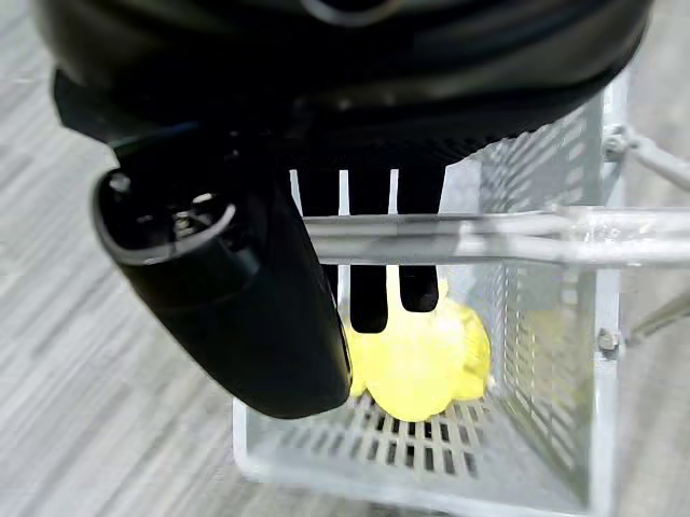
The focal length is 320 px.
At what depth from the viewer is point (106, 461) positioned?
0.63 meters

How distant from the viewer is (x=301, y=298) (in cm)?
7.1

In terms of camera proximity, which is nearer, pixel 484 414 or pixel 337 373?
pixel 337 373

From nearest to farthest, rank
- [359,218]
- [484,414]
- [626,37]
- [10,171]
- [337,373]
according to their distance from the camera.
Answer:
[626,37] < [337,373] < [359,218] < [484,414] < [10,171]

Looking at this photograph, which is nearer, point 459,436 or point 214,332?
point 214,332

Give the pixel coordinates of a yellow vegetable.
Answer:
[415,360]

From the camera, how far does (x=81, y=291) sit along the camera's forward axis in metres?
0.79

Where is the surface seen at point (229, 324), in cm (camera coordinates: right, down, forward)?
(-2.1, 1.1, 6.1)

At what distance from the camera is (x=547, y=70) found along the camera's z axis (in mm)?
50

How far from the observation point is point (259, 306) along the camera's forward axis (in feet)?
0.20

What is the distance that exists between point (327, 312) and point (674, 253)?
103mm

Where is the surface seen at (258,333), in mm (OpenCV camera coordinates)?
(-17, 13, 64)

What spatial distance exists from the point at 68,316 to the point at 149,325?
0.22 m

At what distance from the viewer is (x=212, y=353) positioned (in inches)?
2.62

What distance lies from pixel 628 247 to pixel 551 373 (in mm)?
185

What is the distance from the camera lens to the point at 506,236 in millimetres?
102

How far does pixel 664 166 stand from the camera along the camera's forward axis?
164mm

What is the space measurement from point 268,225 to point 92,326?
90.3cm
